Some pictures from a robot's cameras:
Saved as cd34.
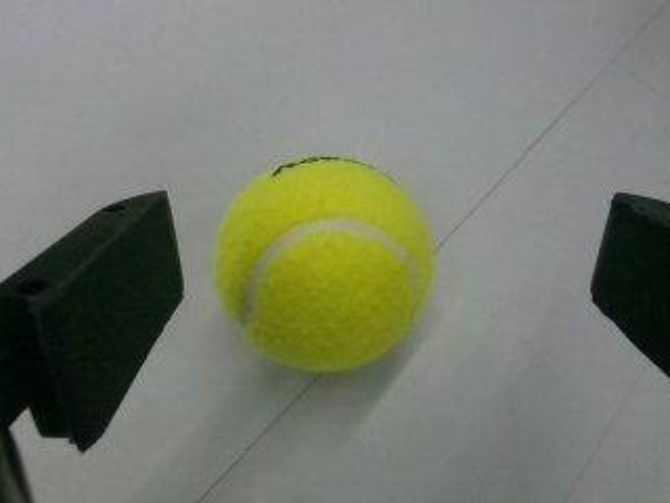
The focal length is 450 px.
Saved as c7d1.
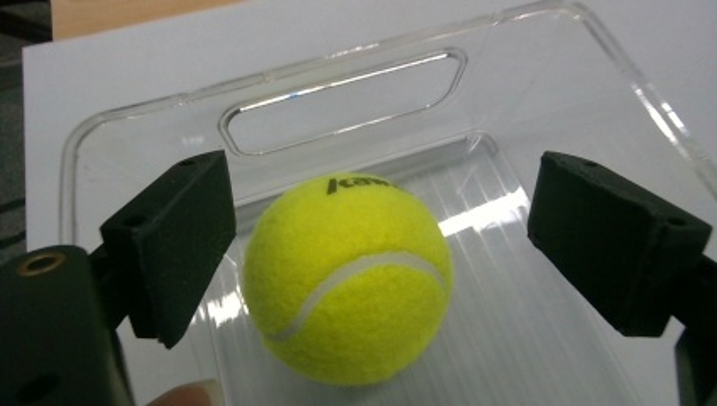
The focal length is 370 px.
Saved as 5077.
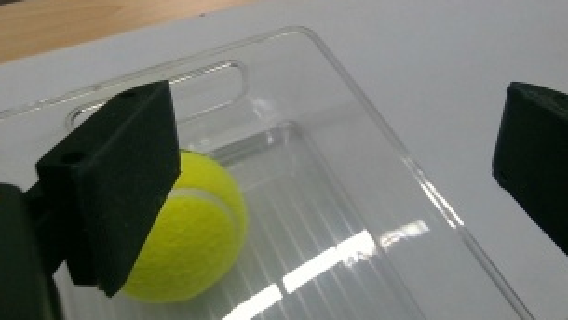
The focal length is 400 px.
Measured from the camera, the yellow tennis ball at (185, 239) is sixteen centimetres away.
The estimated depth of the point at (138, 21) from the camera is thirty-four centimetres.
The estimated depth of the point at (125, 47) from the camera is thirty centimetres.
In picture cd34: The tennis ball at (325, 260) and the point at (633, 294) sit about seven centimetres from each other.
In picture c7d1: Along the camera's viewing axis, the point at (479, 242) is sixteen centimetres out.
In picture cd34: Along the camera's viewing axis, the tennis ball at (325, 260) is eleven centimetres out.
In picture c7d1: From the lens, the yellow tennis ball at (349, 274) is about nine centimetres away.
